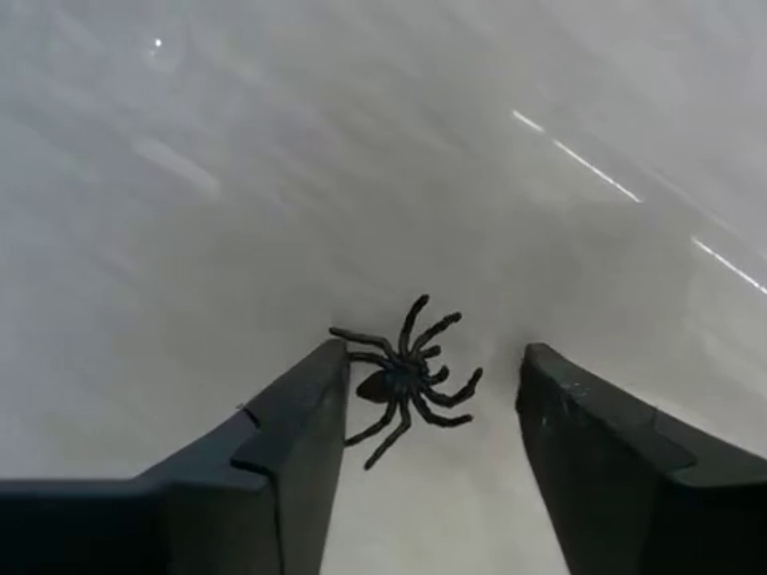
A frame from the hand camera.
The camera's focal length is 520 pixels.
end effector lateral offset to the black spider - 10 millimeters to the left
